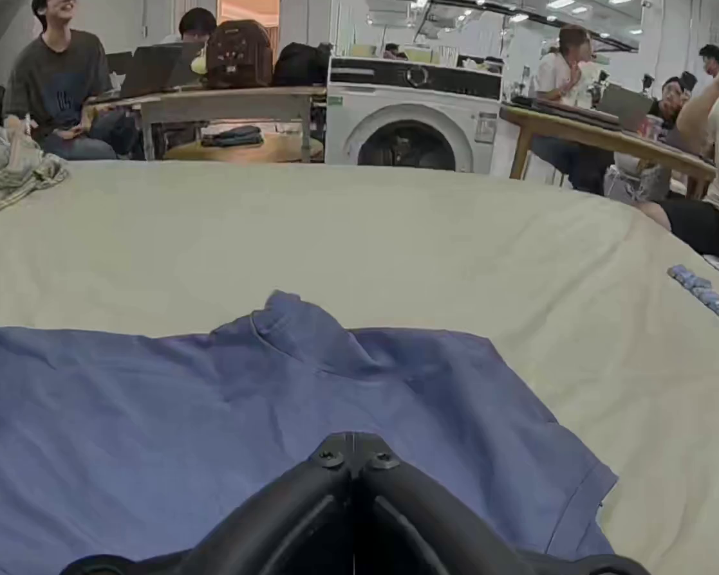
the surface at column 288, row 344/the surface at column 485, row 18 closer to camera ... the surface at column 288, row 344
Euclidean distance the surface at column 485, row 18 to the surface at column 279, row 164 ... 296 in
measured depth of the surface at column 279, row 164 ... 33 in
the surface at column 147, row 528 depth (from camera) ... 6 in
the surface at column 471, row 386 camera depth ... 10 in
